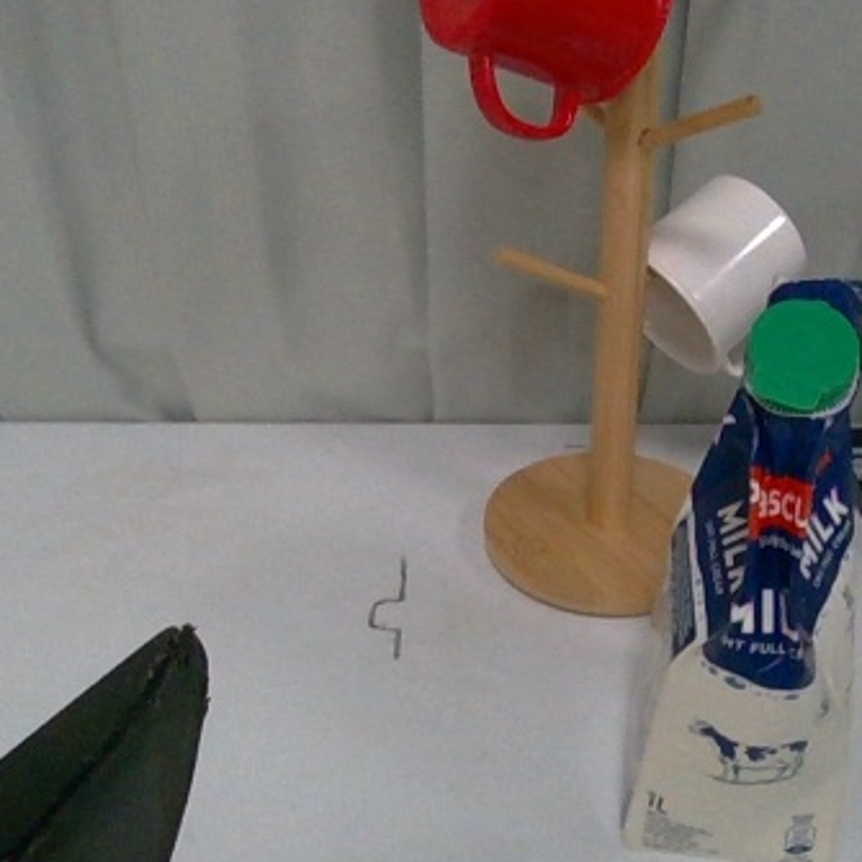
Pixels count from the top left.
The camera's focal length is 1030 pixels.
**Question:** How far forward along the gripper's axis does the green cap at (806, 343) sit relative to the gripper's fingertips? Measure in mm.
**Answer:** 173 mm.

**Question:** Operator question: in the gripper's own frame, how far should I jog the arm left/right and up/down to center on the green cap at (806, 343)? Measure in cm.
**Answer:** Right 7.1 cm, down 5.1 cm.

